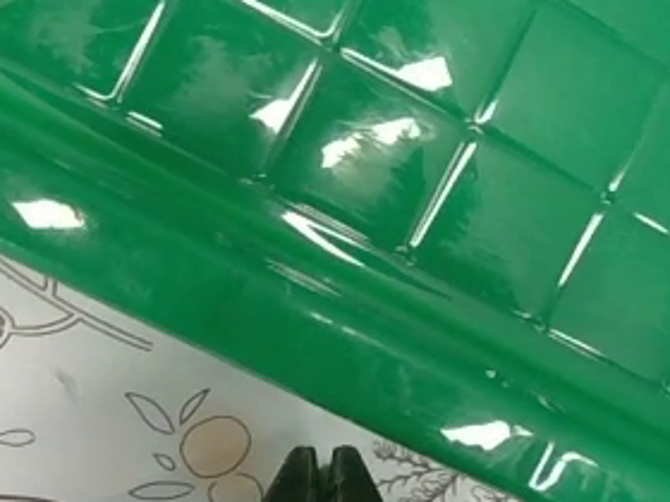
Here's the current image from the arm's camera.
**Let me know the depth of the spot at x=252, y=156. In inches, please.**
6.4 inches

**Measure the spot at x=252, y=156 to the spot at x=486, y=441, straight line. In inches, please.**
2.9 inches

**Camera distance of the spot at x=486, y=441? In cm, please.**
10.8 centimeters

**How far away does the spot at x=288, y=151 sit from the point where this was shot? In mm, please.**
163 millimeters

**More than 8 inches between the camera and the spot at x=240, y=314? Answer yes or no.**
no

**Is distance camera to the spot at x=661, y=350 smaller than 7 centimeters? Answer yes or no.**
no

